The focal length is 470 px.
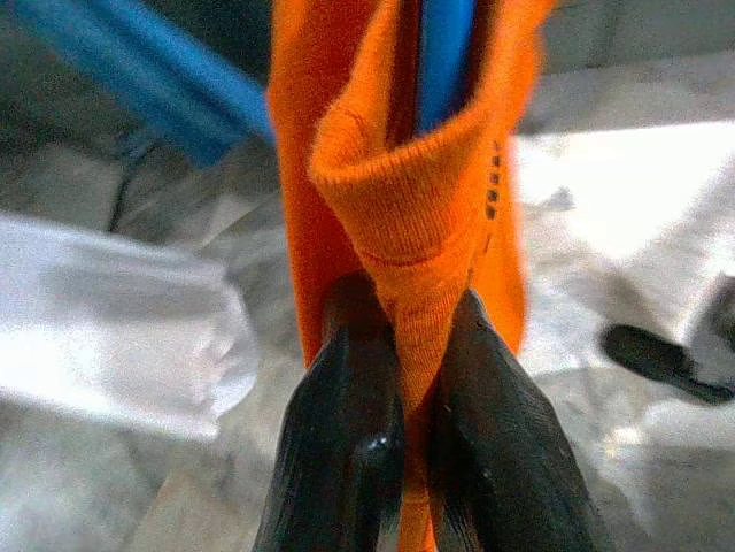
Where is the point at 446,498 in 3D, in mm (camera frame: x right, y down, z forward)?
(11, 32, 66)

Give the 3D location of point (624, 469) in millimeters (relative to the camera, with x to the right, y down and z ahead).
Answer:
(375, 284, 670)

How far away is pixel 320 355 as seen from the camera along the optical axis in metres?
0.07

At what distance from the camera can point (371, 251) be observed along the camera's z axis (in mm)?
61

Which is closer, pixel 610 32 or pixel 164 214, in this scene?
pixel 610 32

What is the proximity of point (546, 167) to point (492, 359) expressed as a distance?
2.841ft

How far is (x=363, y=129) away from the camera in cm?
6.3

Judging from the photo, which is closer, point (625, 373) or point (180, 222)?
point (625, 373)

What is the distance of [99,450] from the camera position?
0.94 metres

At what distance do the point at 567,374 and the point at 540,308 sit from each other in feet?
0.37

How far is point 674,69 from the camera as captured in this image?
85.0 cm

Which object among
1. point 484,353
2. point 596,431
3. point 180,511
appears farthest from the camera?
point 180,511

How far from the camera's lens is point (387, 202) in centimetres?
5.6

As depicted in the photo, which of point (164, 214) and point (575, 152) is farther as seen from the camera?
point (164, 214)

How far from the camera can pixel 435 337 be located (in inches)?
2.58

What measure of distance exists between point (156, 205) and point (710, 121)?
3.688ft

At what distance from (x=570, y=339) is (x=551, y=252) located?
15.3 centimetres

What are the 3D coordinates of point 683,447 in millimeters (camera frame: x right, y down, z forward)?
(453, 247, 656)

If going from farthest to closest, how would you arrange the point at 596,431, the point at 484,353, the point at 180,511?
1. the point at 180,511
2. the point at 596,431
3. the point at 484,353

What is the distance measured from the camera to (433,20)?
0.202 ft

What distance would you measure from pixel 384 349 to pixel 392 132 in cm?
3.1

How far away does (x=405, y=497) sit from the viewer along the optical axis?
2.94 inches

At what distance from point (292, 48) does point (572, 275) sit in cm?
76.6
